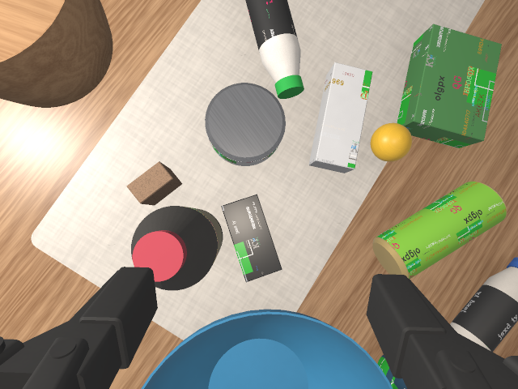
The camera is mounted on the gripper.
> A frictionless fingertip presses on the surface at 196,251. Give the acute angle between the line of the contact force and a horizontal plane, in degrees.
32 deg
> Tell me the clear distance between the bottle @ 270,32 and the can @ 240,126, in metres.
0.006 metres
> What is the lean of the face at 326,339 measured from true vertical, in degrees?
31 deg
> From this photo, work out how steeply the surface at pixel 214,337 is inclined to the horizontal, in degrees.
54 deg
